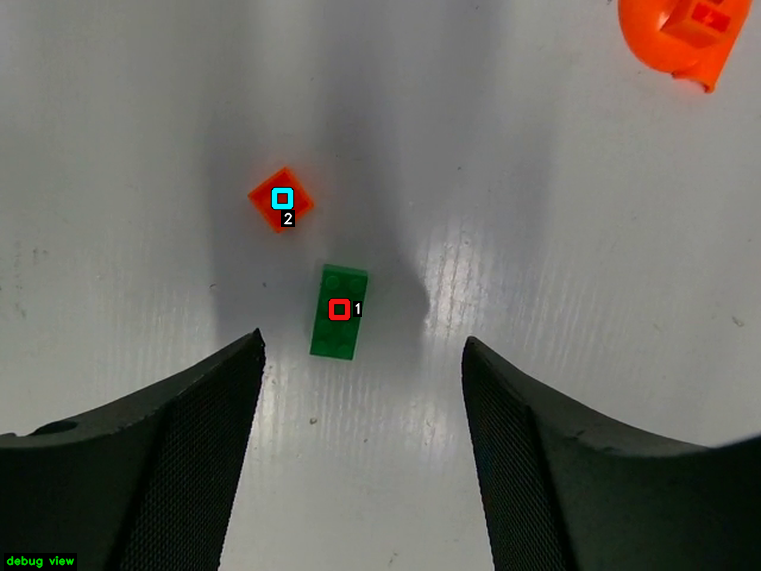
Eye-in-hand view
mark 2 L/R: left
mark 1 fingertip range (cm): 1.9
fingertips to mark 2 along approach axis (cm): 4.0
